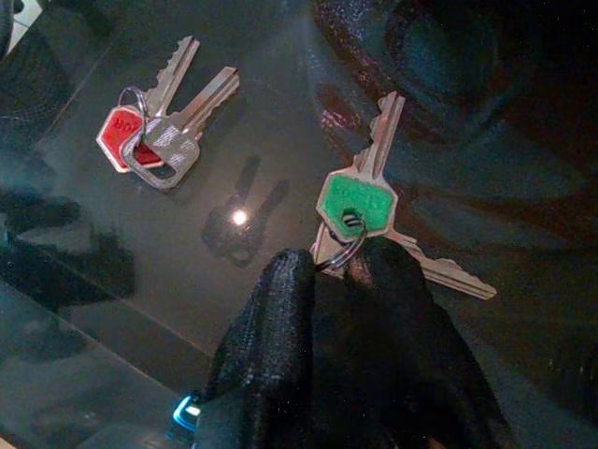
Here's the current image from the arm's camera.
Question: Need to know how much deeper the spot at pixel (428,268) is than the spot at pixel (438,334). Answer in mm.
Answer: 39 mm more distance.

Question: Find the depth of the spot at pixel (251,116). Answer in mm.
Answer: 137 mm from the camera.

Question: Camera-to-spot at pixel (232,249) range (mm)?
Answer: About 126 mm.

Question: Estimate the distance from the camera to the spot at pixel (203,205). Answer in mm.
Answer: 130 mm from the camera.

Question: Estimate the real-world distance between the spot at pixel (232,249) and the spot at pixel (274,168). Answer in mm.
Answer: Looks like 31 mm.

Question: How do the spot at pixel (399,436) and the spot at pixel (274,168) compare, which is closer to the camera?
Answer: That would be the spot at pixel (399,436).

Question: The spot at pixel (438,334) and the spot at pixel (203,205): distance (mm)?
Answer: Estimated: 89 mm.

